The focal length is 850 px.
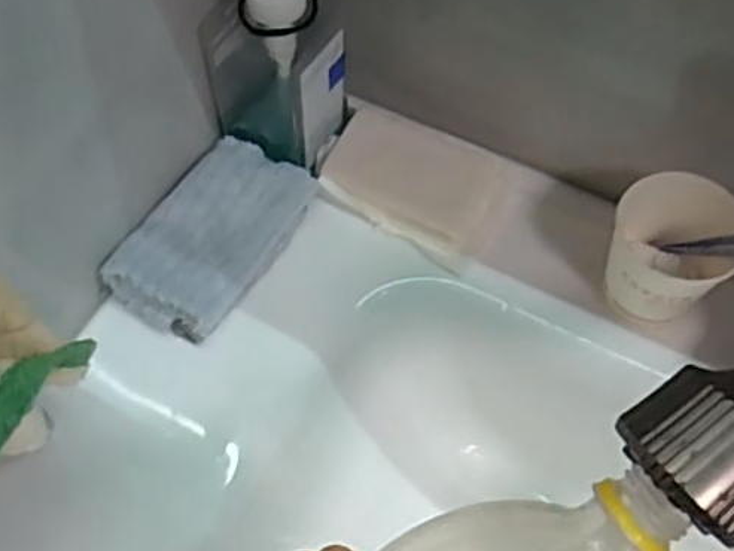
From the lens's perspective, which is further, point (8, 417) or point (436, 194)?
point (436, 194)

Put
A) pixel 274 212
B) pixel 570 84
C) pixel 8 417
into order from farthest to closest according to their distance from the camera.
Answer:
1. pixel 570 84
2. pixel 274 212
3. pixel 8 417

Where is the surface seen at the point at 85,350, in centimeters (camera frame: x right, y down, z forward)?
(-12.4, 3.3, 37.0)

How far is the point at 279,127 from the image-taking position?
57.5 cm

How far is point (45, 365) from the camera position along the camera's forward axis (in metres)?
0.349

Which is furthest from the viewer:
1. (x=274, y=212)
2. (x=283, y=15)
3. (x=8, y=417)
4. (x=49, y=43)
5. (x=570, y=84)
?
(x=570, y=84)

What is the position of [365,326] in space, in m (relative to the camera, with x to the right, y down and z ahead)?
(-0.001, 0.035, 0.585)

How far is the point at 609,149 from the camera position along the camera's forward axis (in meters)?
0.603

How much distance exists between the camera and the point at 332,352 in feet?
1.927

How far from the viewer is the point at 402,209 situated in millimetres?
576

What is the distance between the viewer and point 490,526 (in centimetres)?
31.2

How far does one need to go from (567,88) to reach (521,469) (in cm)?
27.2

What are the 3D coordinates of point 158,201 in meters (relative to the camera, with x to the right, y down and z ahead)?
(-0.139, -0.049, 0.558)

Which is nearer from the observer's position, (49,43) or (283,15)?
(49,43)

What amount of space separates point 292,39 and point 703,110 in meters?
0.276

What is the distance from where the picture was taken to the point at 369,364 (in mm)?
592

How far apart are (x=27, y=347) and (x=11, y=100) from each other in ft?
0.415

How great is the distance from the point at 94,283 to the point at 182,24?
171mm

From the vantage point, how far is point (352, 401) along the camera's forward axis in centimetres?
59.7

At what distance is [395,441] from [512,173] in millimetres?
205

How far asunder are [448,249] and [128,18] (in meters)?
0.251

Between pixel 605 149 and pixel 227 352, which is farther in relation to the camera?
pixel 605 149

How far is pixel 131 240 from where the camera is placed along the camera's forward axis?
543 mm
